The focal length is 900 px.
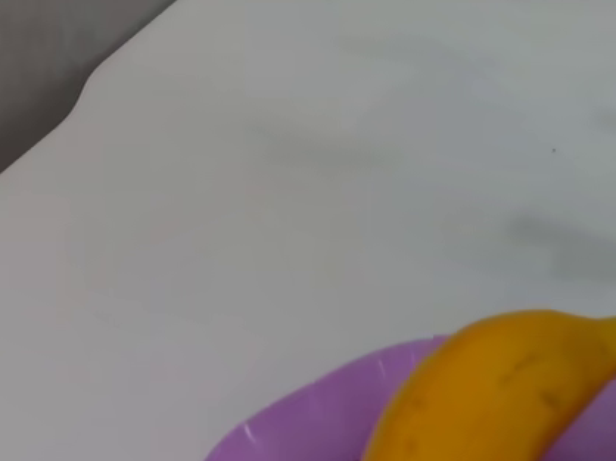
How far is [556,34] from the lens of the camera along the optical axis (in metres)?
0.47

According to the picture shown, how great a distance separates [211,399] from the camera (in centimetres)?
37.0

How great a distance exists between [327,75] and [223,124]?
2.52 inches

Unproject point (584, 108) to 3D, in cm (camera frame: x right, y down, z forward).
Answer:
(12.6, -5.6, 43.2)

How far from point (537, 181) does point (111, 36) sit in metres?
0.32

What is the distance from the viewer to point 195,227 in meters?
0.45

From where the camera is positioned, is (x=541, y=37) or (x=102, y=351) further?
(x=541, y=37)

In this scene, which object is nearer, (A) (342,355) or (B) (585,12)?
(A) (342,355)

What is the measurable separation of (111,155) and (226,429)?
21.2 centimetres

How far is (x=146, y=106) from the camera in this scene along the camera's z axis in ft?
1.76

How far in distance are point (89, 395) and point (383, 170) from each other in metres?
0.17

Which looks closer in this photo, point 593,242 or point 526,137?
point 593,242

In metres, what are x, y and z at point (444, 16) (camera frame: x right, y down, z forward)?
(0.075, -0.118, 0.513)

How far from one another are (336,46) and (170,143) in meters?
0.11

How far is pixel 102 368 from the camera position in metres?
0.40

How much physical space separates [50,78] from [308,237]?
0.796 feet

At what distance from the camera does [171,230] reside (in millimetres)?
452

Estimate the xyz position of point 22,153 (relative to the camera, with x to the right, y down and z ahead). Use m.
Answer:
(-0.184, -0.050, 0.571)

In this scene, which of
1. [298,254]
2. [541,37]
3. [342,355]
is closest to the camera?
[342,355]

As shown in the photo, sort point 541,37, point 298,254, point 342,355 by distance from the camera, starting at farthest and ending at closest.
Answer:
point 541,37, point 298,254, point 342,355

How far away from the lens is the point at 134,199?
47.7 cm

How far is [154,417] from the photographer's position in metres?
0.37

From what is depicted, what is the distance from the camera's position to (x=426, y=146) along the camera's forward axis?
443 mm
